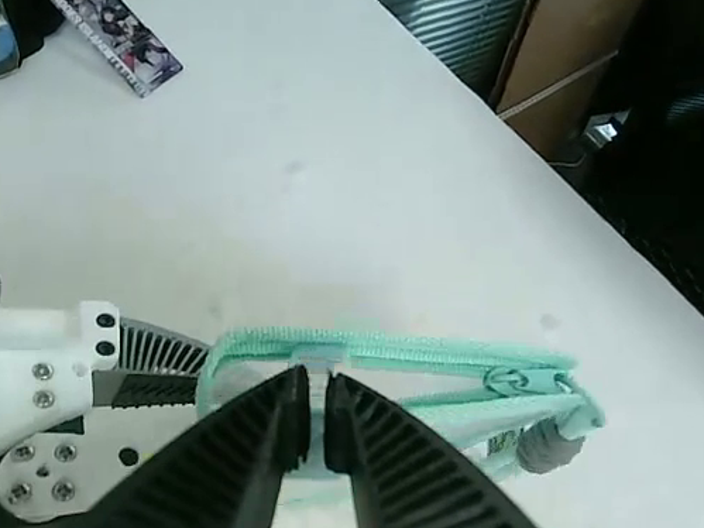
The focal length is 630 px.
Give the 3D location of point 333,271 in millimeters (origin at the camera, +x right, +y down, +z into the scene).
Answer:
(-13, 5, 444)

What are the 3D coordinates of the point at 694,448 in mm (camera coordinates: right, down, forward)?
(234, 126, 432)

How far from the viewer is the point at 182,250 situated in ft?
1.402

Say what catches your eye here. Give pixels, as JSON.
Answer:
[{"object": "pouch", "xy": [405, 355]}]

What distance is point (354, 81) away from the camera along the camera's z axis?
1.810 feet

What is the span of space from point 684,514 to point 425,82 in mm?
391

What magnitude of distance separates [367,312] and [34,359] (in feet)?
0.889

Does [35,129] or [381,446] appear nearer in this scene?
[381,446]

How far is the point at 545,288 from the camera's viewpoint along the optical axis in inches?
18.74

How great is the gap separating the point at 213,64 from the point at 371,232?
19.8 cm

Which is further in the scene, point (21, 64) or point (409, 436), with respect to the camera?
point (21, 64)

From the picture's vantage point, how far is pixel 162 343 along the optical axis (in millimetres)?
224

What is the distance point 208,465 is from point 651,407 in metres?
0.415

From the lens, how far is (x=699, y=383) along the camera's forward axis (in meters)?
0.460

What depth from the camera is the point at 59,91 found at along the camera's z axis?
0.477 meters

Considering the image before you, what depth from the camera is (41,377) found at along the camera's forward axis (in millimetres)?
180

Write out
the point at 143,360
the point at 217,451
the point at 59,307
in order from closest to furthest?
the point at 217,451 → the point at 143,360 → the point at 59,307

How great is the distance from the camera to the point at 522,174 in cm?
53.5
